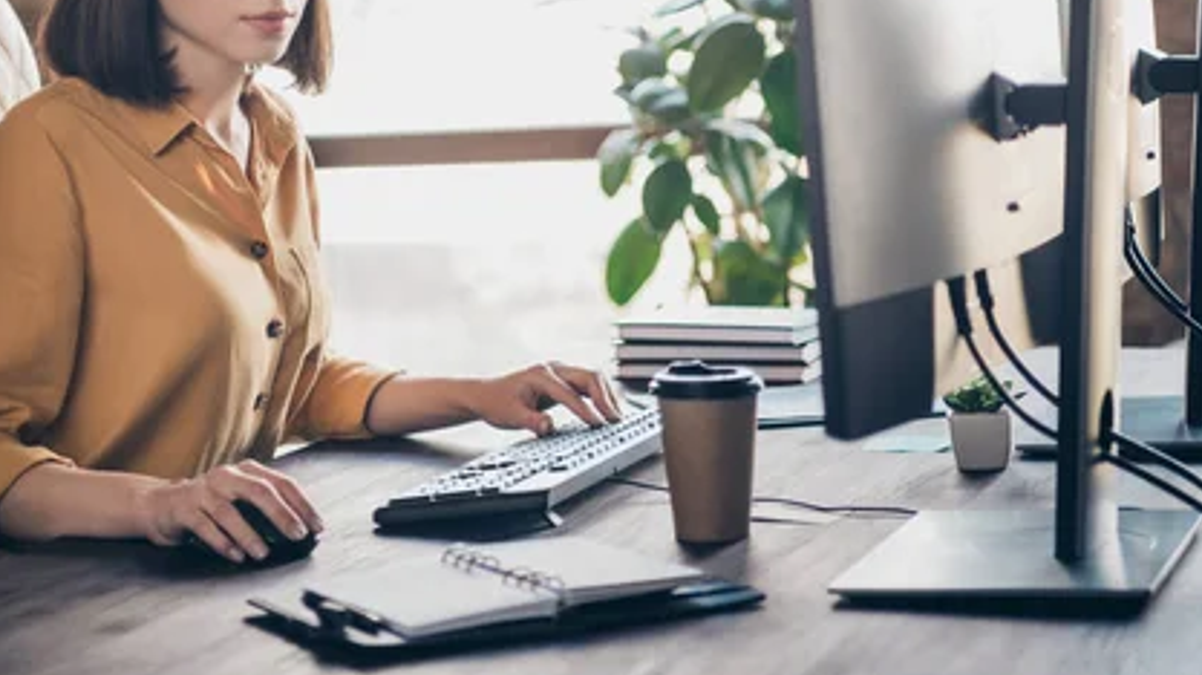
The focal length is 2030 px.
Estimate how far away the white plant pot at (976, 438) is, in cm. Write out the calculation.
Edge pixels: (980, 412), (980, 475)
Actual span ~ 5.1 cm
Span in the image = 475 - 412 = 63 px
Depth = focal length * actual span / span in the image = 2030 * 5.1 / 63 = 164.3 cm
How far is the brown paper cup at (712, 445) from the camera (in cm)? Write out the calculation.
Edge pixels: (706, 363), (692, 551)
Actual span ~ 13.3 cm
Span in the image = sqrt((706 - 692)**2 + (551 - 363)**2) = 189 px
Depth = focal length * actual span / span in the image = 2030 * 13.3 / 189 = 142.9 cm
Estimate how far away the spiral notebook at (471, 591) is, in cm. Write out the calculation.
Edge pixels: (251, 604), (755, 594)
Actual span ~ 30.6 cm
Span in the image = sqrt((755 - 251)**2 + (604 - 594)**2) = 504 px
Depth = focal length * actual span / span in the image = 2030 * 30.6 / 504 = 123.2 cm
